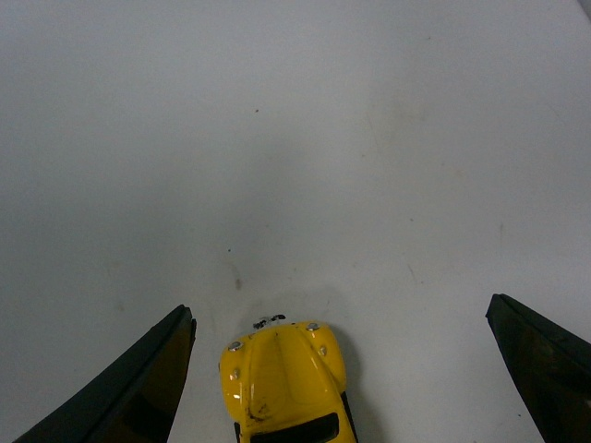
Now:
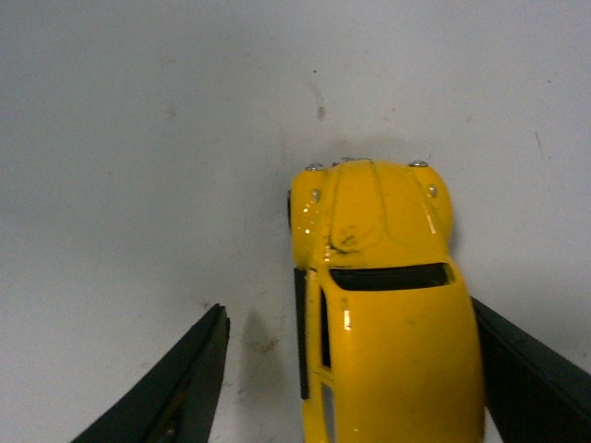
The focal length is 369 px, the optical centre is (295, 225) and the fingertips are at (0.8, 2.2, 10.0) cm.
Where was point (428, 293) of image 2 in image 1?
out of view
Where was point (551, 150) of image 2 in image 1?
[422, 276]
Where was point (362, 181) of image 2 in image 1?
[268, 356]
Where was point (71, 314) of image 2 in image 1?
out of view
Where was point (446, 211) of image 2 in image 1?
[337, 363]
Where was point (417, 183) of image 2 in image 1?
[311, 347]
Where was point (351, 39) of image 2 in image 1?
[254, 218]
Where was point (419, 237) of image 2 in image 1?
[315, 395]
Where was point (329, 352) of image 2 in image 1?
out of view
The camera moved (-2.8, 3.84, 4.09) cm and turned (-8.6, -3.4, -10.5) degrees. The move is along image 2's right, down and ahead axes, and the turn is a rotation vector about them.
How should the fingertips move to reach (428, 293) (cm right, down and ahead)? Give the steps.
Same point in image 1: out of view, so can't triangulate
Depth by eye: about 8.4 cm
Right of the camera = (x - centre x) * depth / focal length = (428 - 295) * 8.4 / 369 = 3.0 cm
Down from the camera = (y - centre y) * depth / focal length = (293 - 225) * 8.4 / 369 = 1.5 cm
Offset = (right, down, depth) - fingertips = (3.0, 1.5, 8.4) - (0.8, 2.2, 10.0) = (2.2, -0.7, -1.6) cm
Between the fingers? maybe
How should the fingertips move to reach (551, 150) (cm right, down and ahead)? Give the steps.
Same point in image 1: (422, 276)
Lens distortion: small
With the camera's turn undone = (422, 276) rotated by (8.6, 3.4, 10.5) degrees = (438, 245)
Parallax in x = 438 - 551 = -113 px
Pixels from centre = 438 - 295 = 143 px
Depth = (focal length * move right - pixels from centre * move ahead) / parallax = (369 * (-2.8) - 143 * 4.09) / (-113) = (-1033.2 - 584.87) / (-113) = -1618.07 / (-113) = 14.3 cm
Right of the camera: about 10.1 cm
Down from the camera: about -3.0 cm
Offset = (right, down, depth) - fingertips = (10.1, -3.0, 14.3) - (0.8, 2.2, 10.0) = (9.3, -5.2, 4.3) cm
Between the fingers? no
